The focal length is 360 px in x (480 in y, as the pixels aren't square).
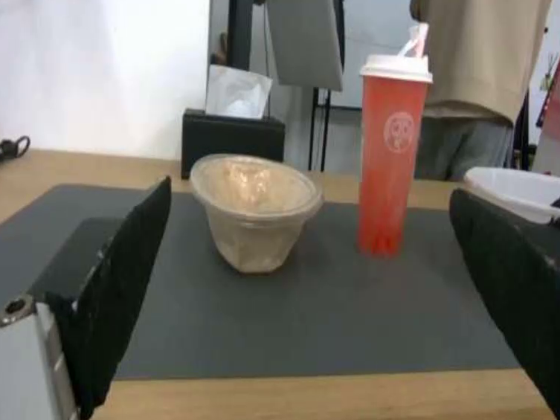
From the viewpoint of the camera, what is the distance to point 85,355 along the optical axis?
0.081 metres

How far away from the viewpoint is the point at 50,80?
761mm

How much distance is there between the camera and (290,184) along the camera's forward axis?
480 millimetres

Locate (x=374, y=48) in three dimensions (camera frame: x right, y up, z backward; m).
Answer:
(0.742, 0.953, -2.799)

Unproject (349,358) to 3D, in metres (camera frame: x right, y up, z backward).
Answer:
(0.056, -0.091, -0.295)

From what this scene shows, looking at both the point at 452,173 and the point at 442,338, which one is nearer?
the point at 442,338

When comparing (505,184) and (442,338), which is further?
(505,184)

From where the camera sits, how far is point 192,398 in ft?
0.803

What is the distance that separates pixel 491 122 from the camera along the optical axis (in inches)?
46.10

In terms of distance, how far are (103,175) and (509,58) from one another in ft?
3.818

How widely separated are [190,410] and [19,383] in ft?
0.625

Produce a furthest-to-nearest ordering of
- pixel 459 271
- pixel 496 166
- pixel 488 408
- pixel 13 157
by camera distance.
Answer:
pixel 496 166 → pixel 13 157 → pixel 459 271 → pixel 488 408

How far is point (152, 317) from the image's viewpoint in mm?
309

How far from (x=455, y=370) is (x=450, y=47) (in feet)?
3.516

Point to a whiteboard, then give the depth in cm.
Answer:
(372, 13), 273.6 cm

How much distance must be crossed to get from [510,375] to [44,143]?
883 millimetres

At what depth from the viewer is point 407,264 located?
0.459 meters

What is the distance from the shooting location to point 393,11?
2.753 meters
